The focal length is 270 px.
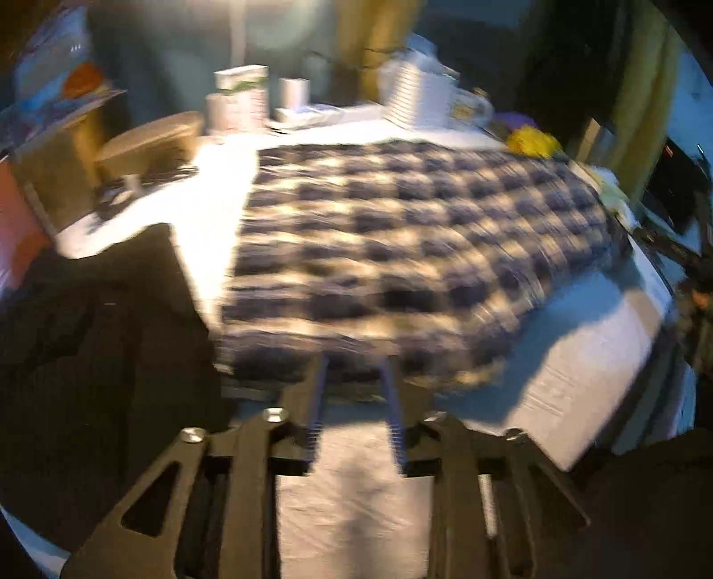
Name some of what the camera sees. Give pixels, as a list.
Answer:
- plaid blue-and-cream pants (401, 249)
- dark cloth (102, 338)
- white-covered table (592, 356)

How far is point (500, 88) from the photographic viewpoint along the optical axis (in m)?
0.50

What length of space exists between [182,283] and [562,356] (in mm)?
299

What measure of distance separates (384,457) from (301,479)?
0.147ft

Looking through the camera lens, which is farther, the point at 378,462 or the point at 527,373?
the point at 527,373

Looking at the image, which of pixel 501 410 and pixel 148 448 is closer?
pixel 148 448

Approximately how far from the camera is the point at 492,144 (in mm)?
427

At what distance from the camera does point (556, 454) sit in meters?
0.12

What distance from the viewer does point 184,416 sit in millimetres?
115

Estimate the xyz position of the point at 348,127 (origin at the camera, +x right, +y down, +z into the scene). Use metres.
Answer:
(-0.011, -0.278, 0.393)

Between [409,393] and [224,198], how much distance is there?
252 mm

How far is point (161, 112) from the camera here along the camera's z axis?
0.918ft

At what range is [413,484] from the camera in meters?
0.11

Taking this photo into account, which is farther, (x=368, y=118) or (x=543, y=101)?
(x=543, y=101)

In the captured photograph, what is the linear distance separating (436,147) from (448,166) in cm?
4.9

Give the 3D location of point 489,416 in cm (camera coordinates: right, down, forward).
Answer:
(8.2, 7.5, 13.9)

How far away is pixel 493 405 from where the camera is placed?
0.473ft

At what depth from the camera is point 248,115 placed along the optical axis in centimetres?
31.7
